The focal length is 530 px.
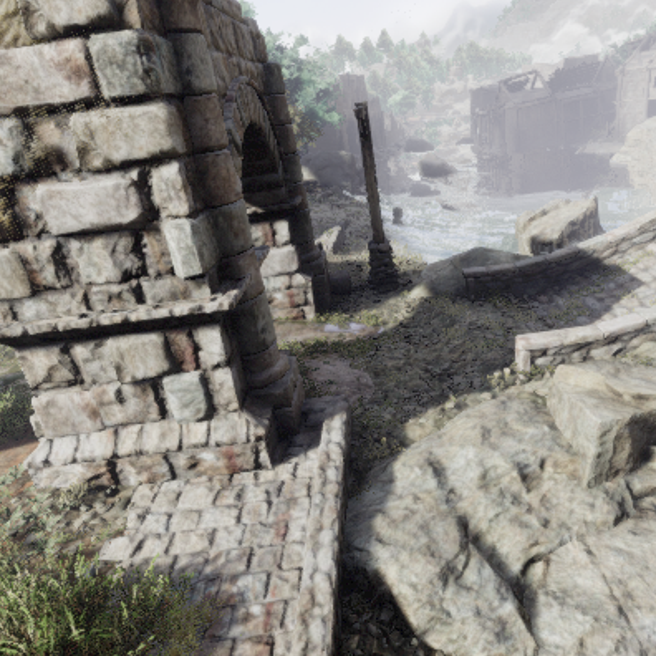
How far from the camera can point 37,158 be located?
575 centimetres

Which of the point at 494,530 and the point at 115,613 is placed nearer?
the point at 115,613

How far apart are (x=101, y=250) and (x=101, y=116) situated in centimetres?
146

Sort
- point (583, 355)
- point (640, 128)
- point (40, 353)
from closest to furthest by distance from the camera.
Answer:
point (40, 353)
point (583, 355)
point (640, 128)

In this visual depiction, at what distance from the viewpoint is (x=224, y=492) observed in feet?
22.1

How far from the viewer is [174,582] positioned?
5.64m

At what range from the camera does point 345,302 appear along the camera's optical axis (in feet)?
43.8

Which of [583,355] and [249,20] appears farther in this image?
[249,20]

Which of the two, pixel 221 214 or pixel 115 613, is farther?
pixel 221 214

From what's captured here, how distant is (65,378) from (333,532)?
3.78 metres

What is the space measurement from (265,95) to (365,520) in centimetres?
845

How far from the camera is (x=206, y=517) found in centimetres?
640

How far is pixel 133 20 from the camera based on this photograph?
5120 mm

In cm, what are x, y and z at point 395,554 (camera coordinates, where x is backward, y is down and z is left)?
(-563, 232, -72)

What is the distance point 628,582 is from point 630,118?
5572 centimetres

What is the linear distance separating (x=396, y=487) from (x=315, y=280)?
6.68 meters

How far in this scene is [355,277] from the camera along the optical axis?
52.9ft

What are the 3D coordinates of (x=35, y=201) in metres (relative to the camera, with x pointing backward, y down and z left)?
(-5.95, -1.39, 3.12)

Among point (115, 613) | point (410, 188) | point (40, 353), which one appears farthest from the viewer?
point (410, 188)

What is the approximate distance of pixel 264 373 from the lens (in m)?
7.31

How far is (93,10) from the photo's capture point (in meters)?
5.04

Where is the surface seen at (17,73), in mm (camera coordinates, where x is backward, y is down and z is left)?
(-5332, -2509, 3019)

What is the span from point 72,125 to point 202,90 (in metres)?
1.42
